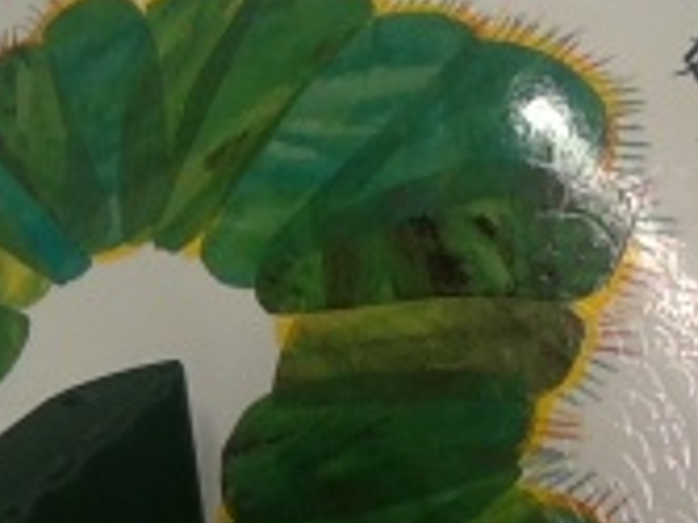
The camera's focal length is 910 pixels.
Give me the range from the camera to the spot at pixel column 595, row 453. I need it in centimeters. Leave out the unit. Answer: 9.9
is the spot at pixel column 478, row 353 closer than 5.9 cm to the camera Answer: no
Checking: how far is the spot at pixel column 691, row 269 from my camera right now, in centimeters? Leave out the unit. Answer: 10.4
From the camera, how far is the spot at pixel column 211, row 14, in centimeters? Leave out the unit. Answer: 14.2
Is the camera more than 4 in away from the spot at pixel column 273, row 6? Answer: yes
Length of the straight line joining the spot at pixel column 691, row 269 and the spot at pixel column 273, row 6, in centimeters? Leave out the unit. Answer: 7.2
